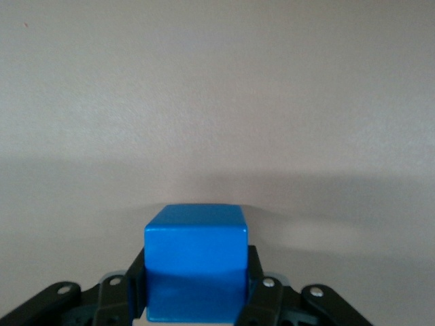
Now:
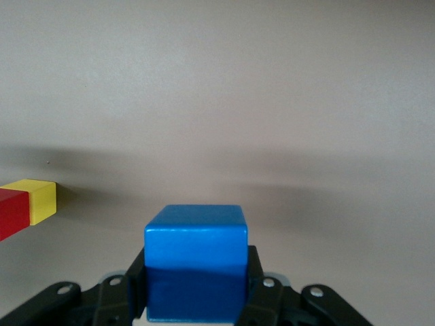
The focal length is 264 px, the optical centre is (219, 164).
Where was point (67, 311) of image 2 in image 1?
on the gripper
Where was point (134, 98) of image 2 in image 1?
out of view
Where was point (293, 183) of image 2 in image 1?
hidden
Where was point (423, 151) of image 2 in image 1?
[406, 237]
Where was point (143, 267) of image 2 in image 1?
on the gripper
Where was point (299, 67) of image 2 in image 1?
[138, 80]
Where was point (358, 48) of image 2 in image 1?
[246, 38]
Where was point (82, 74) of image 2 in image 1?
out of view
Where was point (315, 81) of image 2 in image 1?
[169, 105]
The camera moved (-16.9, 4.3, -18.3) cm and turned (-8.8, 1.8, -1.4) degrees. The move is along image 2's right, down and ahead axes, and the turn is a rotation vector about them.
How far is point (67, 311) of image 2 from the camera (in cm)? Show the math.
Same point in image 1: it moves with the camera, so can't triangulate
Depth ≈ 9.9 cm
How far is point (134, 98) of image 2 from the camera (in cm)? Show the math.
Same point in image 1: out of view, so can't triangulate
Depth ≈ 37.1 cm
